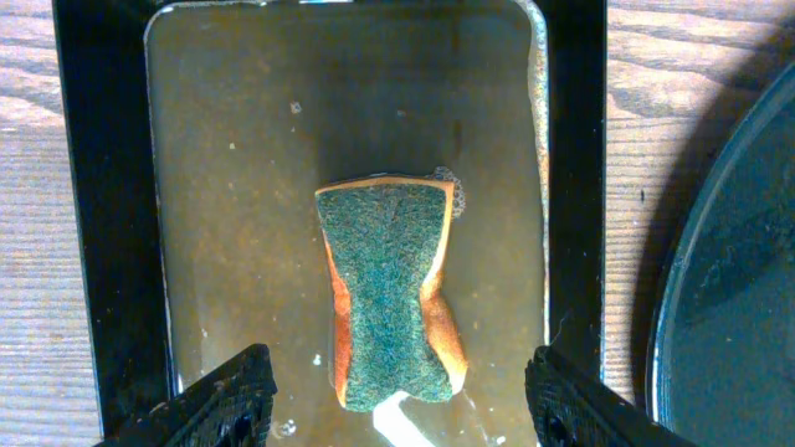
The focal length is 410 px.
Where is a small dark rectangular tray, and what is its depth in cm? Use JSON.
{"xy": [99, 248], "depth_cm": 14.4}
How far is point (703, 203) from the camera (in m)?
0.165
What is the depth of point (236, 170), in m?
0.175
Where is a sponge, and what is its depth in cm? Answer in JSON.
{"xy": [388, 292], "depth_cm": 15.1}
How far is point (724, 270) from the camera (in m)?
0.182
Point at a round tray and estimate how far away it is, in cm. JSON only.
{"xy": [733, 273], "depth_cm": 18.3}
